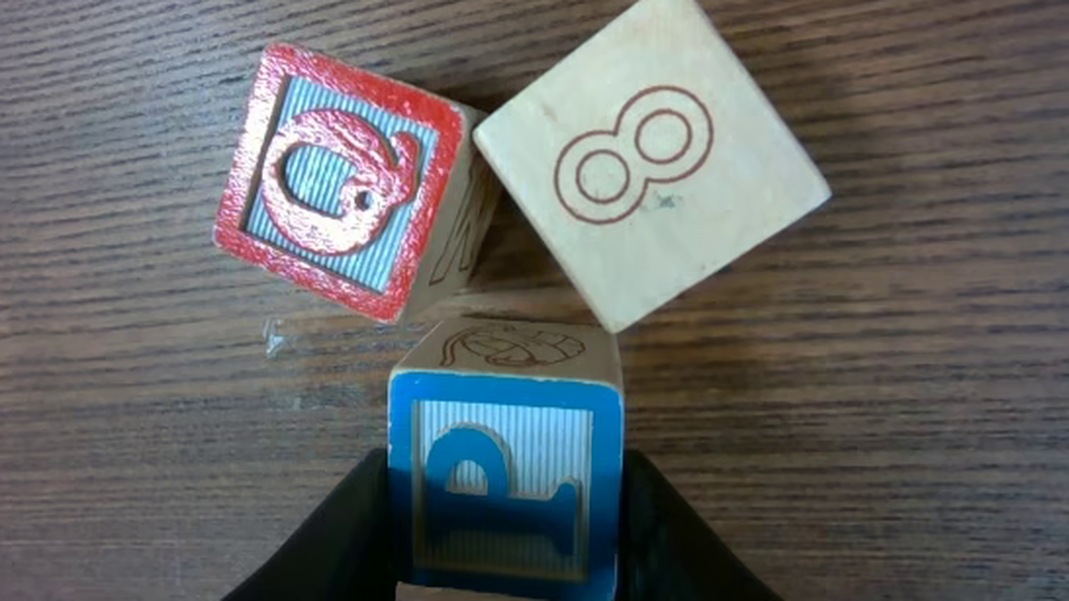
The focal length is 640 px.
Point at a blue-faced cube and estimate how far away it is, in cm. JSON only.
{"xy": [506, 423], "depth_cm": 7.8}
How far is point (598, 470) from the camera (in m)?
0.077
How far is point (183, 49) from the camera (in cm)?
11.9
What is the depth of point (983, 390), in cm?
9.3
